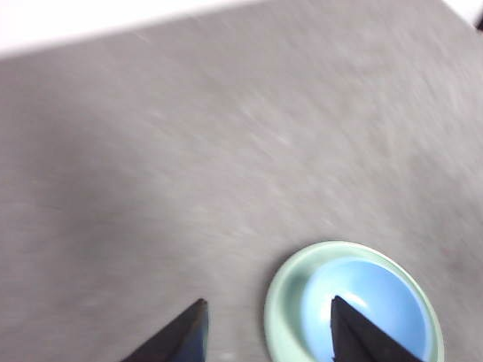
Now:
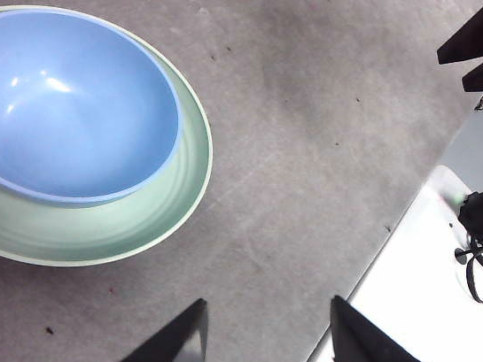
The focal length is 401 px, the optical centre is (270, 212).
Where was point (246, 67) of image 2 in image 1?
hidden
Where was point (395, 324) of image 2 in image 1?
out of view
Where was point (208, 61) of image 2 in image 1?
hidden
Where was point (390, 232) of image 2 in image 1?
out of view
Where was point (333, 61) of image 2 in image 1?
[462, 310]
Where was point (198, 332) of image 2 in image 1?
on the gripper
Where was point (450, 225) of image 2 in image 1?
out of view
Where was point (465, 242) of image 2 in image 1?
out of view
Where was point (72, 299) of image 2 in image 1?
out of view
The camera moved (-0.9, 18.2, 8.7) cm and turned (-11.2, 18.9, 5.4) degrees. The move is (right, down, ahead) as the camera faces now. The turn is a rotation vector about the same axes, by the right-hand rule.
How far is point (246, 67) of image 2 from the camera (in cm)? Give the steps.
Match in image 1: hidden, so can't triangulate
Estimated depth ≈ 40.9 cm
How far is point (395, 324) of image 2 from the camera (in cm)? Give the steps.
Match in image 1: out of view, so can't triangulate
Estimated depth ≈ 38.6 cm
